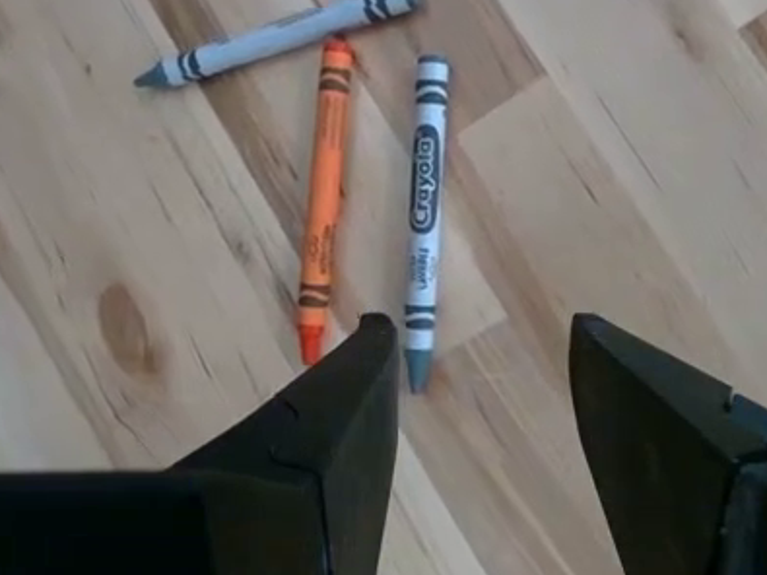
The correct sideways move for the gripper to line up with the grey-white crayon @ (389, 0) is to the left.
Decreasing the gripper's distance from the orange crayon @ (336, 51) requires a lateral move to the left.
